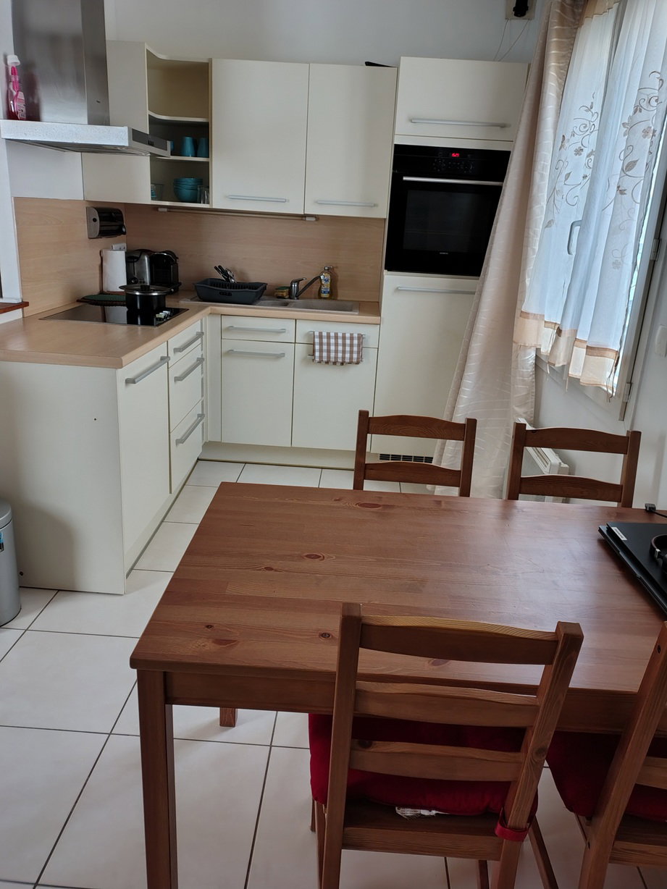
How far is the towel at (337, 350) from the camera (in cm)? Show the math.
Edges: (312, 348), (362, 348)
Real span ≈ 27.0 cm
Span in pixels = 362 − 312 = 50 px
Focal length ≈ 640 px
Depth = focal length × real span / span in pixels = 640 × 27.0 / 50 = 345.6 cm
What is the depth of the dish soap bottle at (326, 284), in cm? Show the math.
Edges: (325, 266), (325, 299)
Real span ≈ 20.0 cm
Span in pixels = 299 − 266 = 33 px
Depth = focal length × real span / span in pixels = 640 × 20.0 / 33 = 387.9 cm
